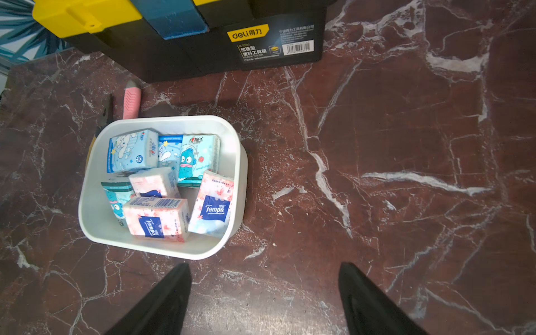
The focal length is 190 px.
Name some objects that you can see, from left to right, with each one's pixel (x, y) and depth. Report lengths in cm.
white plastic bin: [97, 221]; 28.2 cm
blue tissue pack: [119, 190]; 27.1 cm
pink handled tool: [132, 100]; 35.6 cm
blue tissue pack: [134, 152]; 27.3 cm
pink tissue pack: [160, 182]; 25.7 cm
pink tissue pack: [167, 219]; 24.1 cm
blue tissue pack: [170, 146]; 29.4 cm
blue tissue pack: [200, 153]; 27.7 cm
pink tissue pack: [211, 215]; 24.6 cm
black toolbox: [281, 33]; 23.8 cm

